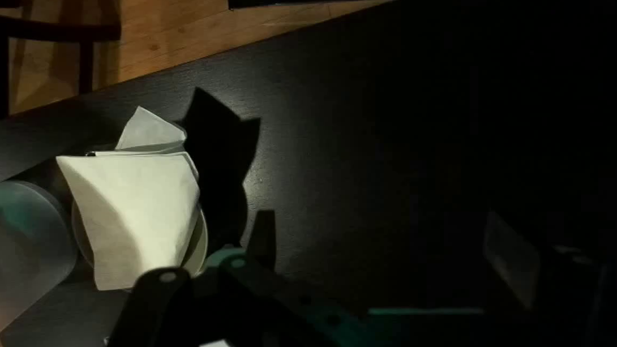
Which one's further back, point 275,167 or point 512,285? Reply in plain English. Point 275,167 is farther.
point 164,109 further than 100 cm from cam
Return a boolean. false
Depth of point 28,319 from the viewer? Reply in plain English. Its depth is about 58.9 cm.
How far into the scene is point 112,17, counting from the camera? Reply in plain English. It's about 130.3 cm away.
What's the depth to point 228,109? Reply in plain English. Roughly 45.3 cm.
